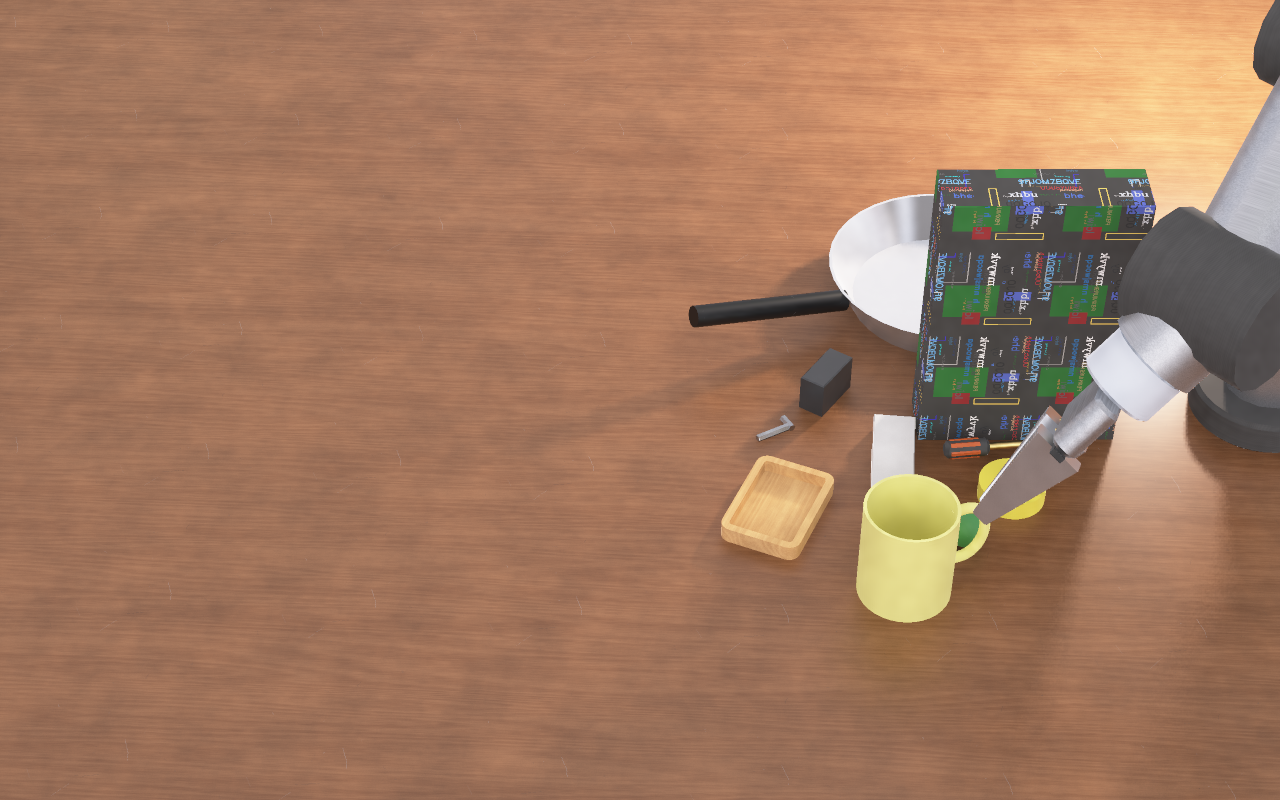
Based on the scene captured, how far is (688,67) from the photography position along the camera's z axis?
2765 mm

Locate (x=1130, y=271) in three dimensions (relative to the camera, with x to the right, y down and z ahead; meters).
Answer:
(0.397, -0.104, 1.894)

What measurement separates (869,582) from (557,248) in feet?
1.976

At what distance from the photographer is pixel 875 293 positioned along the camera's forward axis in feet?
8.017

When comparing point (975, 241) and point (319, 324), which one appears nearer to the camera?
point (975, 241)

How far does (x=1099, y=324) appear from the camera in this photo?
2.184 metres

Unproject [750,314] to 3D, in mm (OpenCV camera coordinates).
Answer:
(110, -85, 2334)

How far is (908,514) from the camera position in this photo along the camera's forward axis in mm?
2126

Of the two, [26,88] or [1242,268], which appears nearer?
[1242,268]

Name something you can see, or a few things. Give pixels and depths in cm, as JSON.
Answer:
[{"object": "tray", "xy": [777, 507], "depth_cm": 220.6}, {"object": "box", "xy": [1020, 293], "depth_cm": 215.8}]

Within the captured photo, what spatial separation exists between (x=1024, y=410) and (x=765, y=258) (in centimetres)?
37.3

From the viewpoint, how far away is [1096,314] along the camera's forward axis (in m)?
2.176

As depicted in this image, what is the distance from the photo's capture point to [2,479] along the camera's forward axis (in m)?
2.235

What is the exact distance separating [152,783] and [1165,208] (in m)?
1.269

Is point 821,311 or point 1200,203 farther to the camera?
point 1200,203

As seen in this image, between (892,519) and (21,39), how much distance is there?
1.301 m

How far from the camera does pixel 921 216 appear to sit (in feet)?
8.223

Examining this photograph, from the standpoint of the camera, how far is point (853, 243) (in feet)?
8.102
